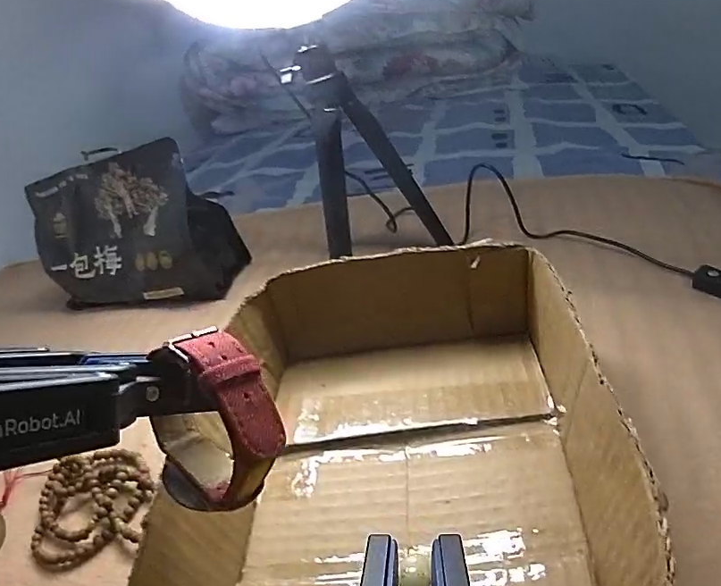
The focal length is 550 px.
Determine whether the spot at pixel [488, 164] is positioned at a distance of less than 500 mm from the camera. No.
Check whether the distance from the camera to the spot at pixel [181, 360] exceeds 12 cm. Yes.
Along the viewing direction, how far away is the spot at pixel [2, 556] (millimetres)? 264
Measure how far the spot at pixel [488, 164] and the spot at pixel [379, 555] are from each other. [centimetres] 62.7
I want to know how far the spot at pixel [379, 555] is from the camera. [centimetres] 10.1
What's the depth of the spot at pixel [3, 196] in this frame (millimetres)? 736
